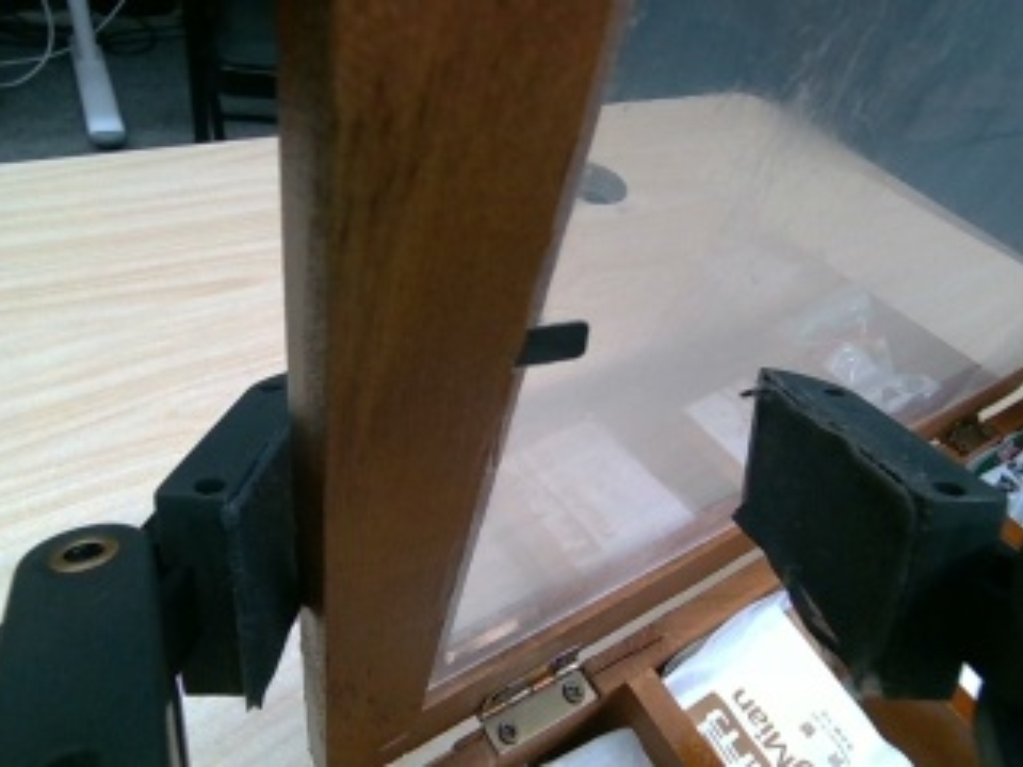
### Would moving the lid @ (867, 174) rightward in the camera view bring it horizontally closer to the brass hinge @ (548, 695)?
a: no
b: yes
a

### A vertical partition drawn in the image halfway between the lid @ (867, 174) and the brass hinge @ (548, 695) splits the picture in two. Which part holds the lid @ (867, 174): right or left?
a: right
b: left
a

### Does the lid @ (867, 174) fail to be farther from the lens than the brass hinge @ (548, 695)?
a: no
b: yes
b

